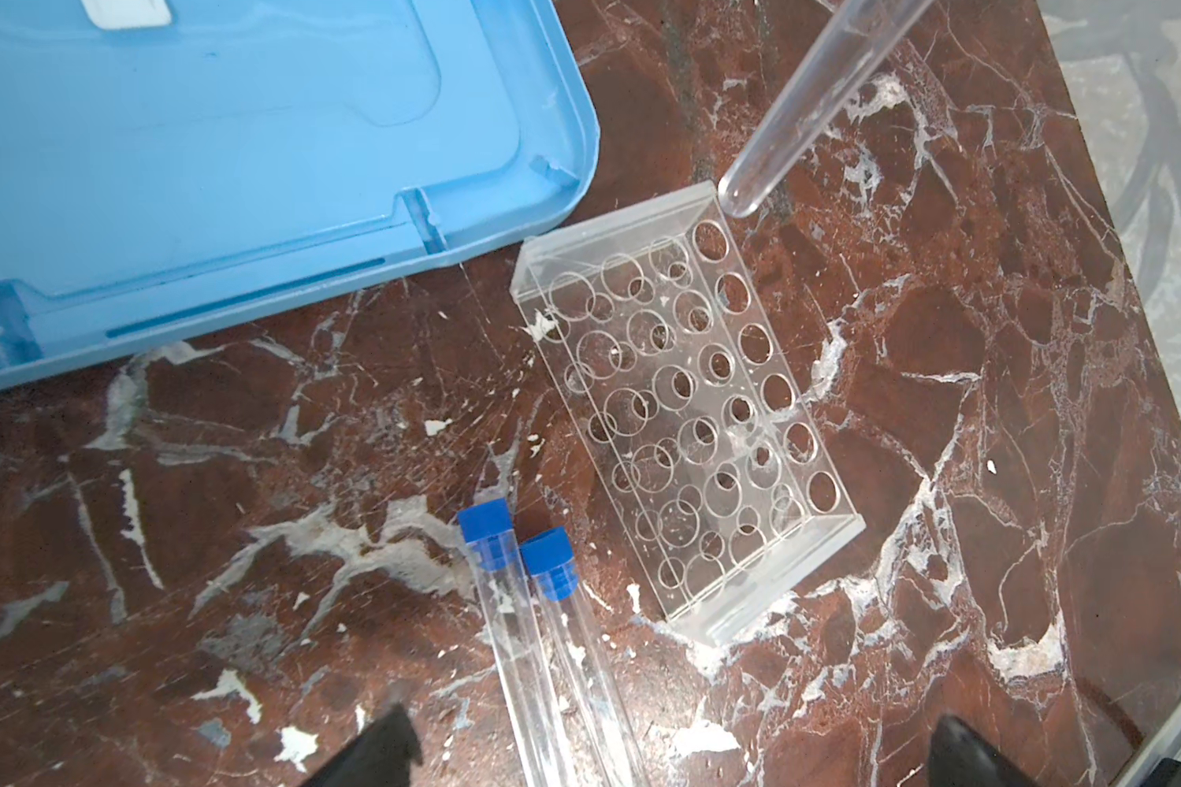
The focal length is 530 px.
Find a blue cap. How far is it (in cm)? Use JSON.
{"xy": [546, 551], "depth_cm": 17.5}
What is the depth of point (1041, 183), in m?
0.335
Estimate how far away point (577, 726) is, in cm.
18.3
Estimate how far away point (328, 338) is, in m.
0.168
